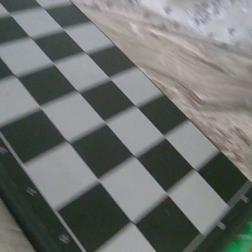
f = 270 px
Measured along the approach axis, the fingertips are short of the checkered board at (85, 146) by 5.1 inches.
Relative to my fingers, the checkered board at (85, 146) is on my left.
